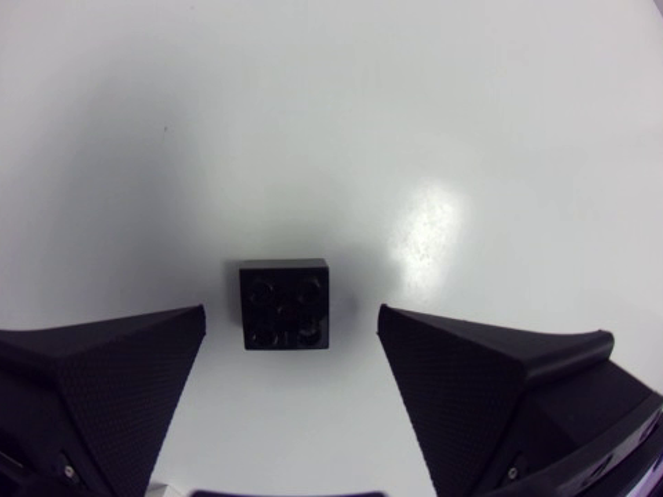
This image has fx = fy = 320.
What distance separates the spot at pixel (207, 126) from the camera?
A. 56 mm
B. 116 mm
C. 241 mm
B.
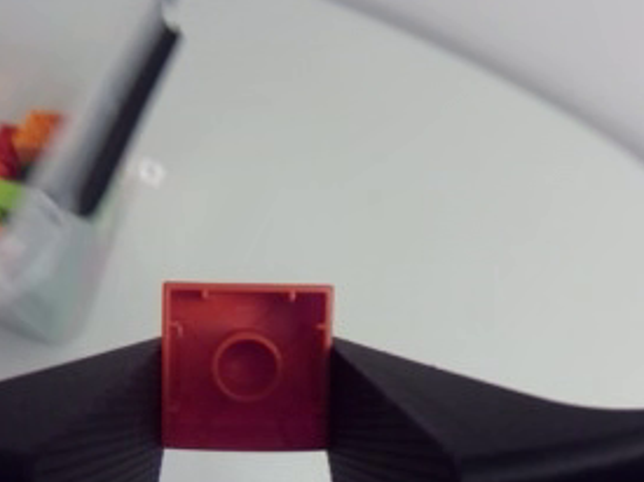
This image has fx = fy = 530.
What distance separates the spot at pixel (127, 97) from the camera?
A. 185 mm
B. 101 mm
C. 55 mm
A.
